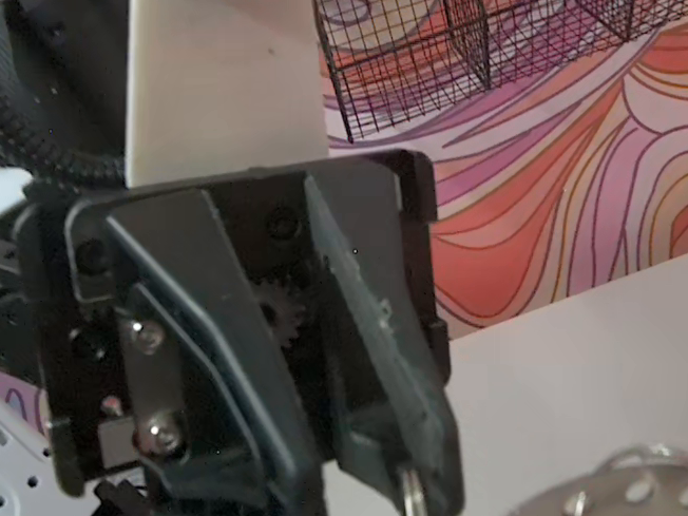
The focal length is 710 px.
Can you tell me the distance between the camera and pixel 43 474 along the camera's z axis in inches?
17.42

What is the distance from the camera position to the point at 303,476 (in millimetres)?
102

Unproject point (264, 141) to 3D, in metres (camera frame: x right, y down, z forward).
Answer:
(-0.020, -0.028, 0.182)

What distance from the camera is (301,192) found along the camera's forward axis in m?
0.165

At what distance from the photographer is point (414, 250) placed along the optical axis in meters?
0.196

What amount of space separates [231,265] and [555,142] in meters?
0.645

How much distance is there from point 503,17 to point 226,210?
54.8 cm

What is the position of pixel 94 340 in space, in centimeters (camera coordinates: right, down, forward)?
(-5.7, 1.7, 17.5)

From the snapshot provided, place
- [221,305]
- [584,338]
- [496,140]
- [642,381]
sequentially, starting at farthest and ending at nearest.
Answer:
[496,140] > [584,338] > [642,381] > [221,305]

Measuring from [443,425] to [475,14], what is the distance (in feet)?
1.902

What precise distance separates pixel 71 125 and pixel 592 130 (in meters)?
0.612

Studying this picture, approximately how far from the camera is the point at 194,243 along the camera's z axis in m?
0.141

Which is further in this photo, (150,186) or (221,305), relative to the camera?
(150,186)

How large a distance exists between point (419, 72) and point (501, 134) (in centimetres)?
11.9

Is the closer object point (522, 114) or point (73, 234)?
point (73, 234)

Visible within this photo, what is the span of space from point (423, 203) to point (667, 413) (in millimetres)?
464

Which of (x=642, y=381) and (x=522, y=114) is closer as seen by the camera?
(x=642, y=381)

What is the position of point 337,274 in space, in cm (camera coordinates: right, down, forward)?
(-0.1, 0.3, 14.4)

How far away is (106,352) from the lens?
0.177m

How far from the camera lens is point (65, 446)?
17.4cm

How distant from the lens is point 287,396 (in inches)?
4.34

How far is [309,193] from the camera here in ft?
0.534

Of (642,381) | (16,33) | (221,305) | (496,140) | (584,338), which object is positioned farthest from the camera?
(496,140)
